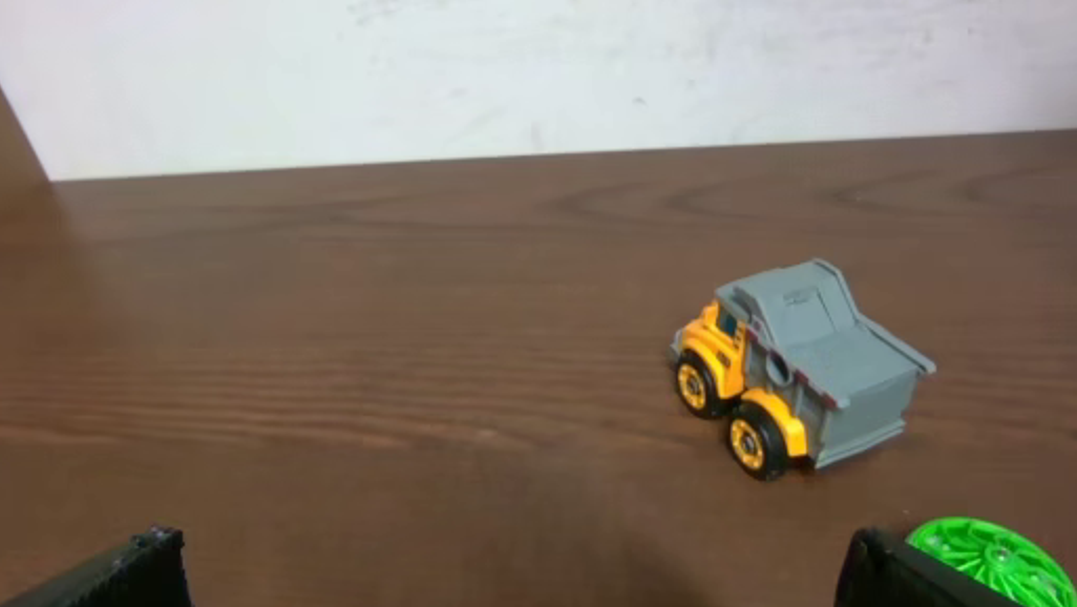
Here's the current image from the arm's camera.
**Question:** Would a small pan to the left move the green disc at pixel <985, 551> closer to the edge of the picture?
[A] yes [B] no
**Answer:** [A] yes

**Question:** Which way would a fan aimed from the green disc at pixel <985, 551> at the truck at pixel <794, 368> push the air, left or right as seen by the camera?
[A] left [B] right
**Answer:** [A] left

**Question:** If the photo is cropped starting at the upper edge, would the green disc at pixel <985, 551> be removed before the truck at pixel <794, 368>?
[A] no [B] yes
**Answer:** [A] no

